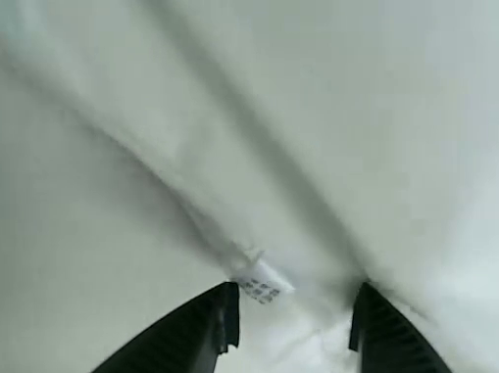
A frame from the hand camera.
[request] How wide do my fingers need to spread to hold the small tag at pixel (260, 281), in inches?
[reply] 0.5
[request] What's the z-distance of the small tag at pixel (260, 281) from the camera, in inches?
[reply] 5.4
